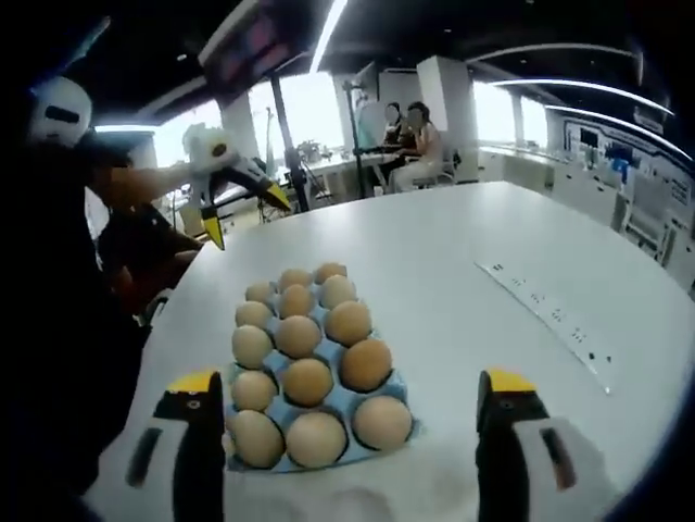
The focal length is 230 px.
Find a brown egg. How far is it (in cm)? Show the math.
Pixel: (349, 321)
Edges: (327, 335), (368, 313)
Apparent size = √((368 − 327)² + (335 − 313)²) = 47 px
Real size ≈ 4.1 cm
Distance from the camera = focal length × real size / apparent size = 230 × 4.1 / 47 = 20.1 cm
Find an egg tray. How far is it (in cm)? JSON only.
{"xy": [341, 402], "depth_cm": 14.1}
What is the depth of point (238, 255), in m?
0.468
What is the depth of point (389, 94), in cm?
329.5
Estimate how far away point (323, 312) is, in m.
0.221
